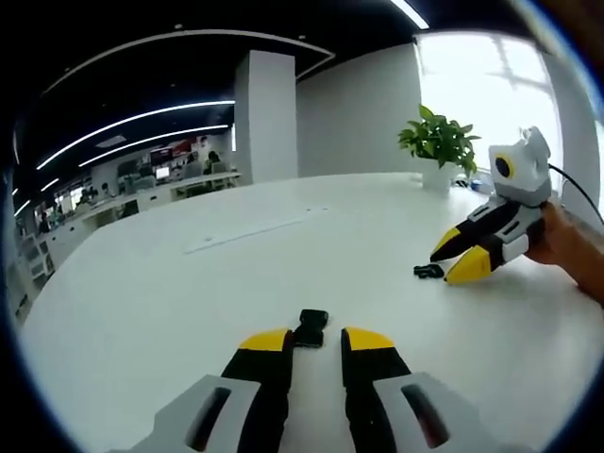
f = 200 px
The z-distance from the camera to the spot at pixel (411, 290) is 0.16 meters.
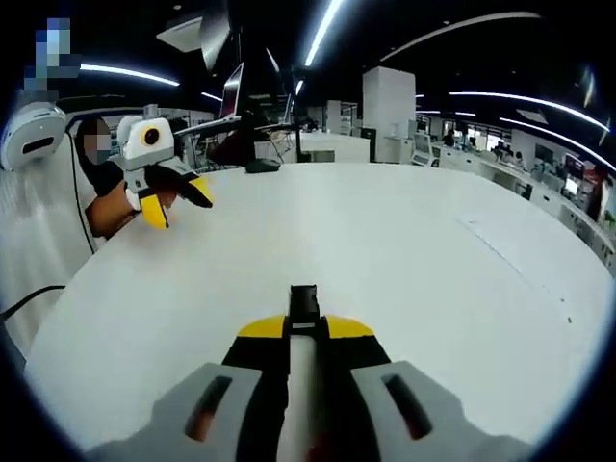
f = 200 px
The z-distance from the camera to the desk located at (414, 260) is 0.19 meters.
